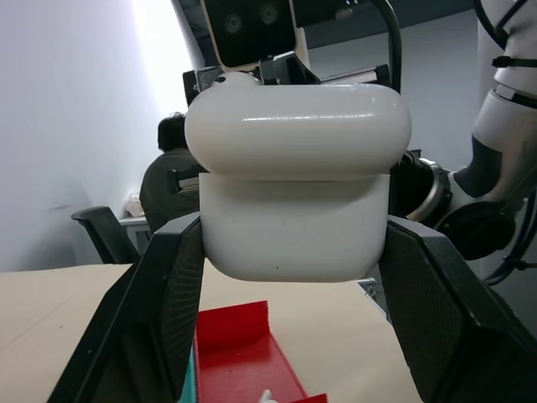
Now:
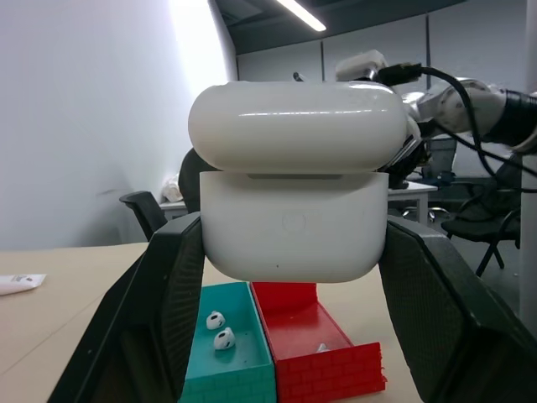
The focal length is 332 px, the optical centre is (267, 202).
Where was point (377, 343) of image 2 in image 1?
[324, 395]
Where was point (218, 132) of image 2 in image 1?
moved
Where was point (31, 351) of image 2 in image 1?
out of view
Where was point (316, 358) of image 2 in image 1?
out of view
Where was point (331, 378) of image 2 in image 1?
out of view
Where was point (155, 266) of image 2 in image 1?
on the gripper
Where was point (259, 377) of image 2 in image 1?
out of view
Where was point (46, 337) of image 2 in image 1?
out of view
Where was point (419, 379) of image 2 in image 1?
on the gripper
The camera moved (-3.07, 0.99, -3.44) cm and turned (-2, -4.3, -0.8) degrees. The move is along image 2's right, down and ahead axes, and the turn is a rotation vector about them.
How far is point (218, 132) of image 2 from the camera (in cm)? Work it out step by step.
Match in image 1: it moved, so can't triangulate
Estimated depth ~ 7.6 cm
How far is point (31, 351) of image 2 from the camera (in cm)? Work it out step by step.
Match in image 1: out of view, so can't triangulate
Estimated depth ~ 32.4 cm
